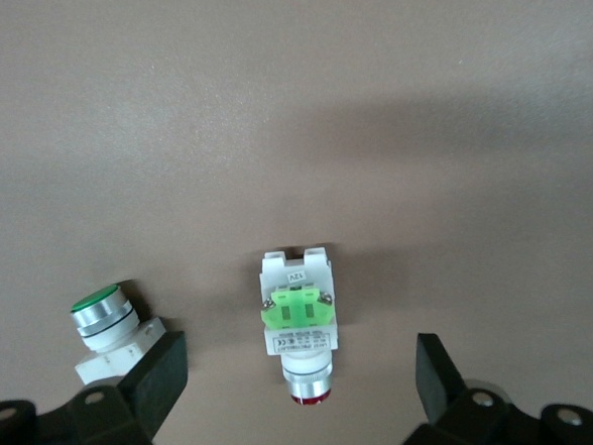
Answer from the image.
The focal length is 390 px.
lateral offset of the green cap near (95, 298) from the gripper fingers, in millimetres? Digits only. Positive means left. +110
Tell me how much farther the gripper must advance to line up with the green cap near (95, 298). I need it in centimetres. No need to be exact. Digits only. 4
